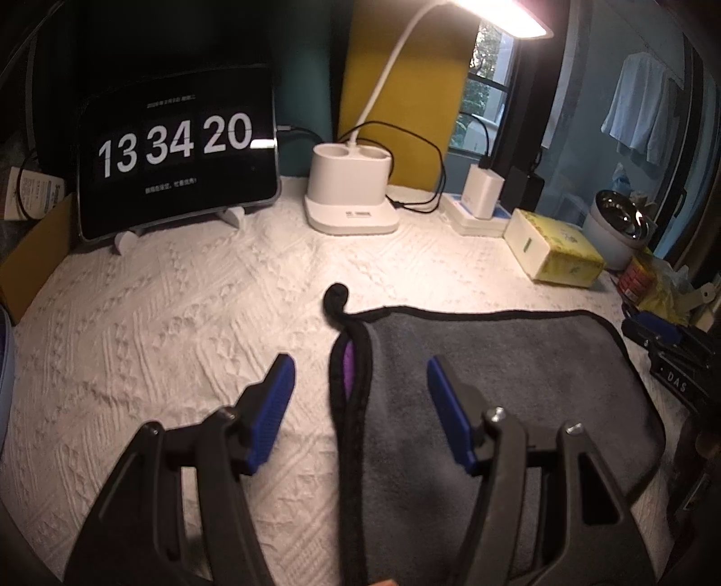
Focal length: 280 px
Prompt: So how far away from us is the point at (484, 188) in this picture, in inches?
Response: 11.3 inches.

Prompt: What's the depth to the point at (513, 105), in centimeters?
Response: 37.8 centimeters.

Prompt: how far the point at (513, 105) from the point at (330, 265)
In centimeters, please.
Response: 48.5 centimeters.

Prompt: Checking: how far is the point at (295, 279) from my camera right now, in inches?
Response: 8.7 inches.

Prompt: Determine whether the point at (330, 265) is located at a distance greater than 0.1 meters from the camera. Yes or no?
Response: Yes.

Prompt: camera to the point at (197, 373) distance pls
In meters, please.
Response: 0.145 meters.

